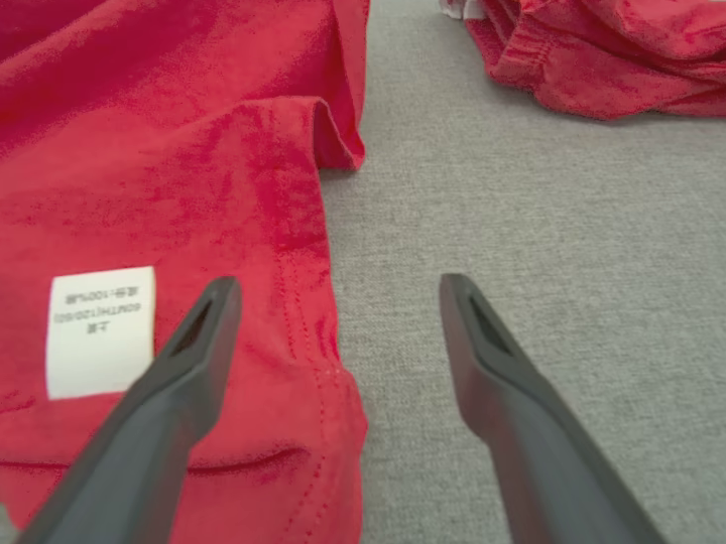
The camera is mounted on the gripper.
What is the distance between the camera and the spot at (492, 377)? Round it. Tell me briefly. 8 centimeters or so.
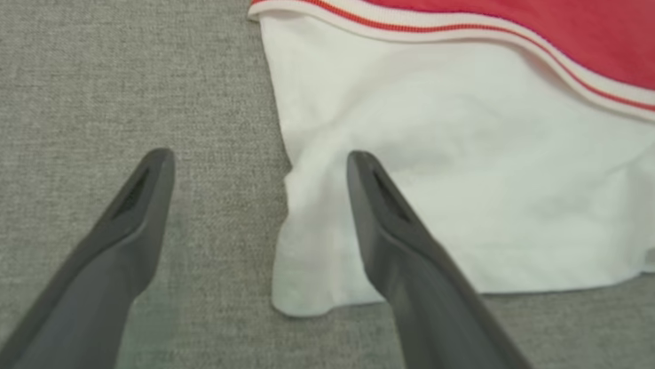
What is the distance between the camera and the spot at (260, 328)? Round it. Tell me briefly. 11 centimeters or so.
